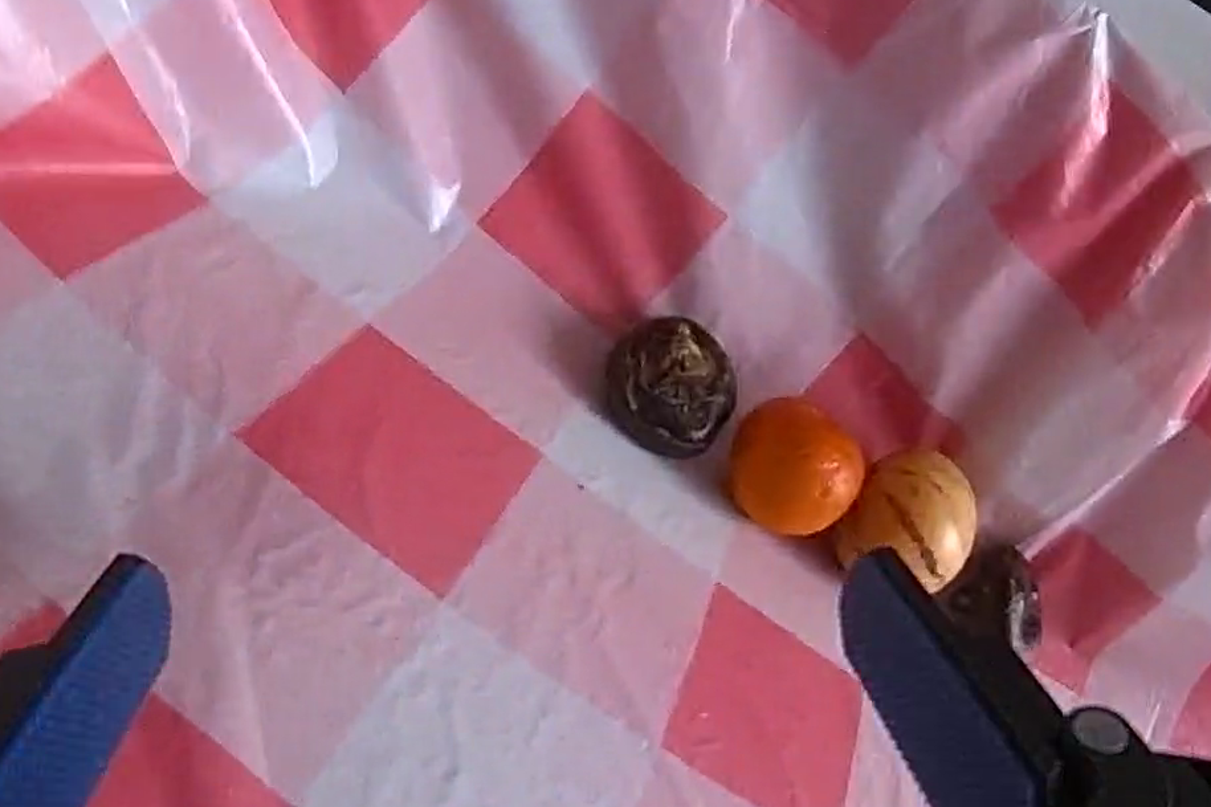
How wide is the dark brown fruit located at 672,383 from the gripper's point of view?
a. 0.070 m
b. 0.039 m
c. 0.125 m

b

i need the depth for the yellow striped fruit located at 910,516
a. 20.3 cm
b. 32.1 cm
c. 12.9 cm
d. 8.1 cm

a

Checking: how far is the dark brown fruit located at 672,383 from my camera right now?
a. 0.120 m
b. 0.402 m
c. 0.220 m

c

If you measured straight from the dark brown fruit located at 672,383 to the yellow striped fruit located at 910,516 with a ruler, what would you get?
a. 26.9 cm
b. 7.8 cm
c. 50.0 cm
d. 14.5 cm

b

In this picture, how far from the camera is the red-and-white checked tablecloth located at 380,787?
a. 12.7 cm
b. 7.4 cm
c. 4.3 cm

a

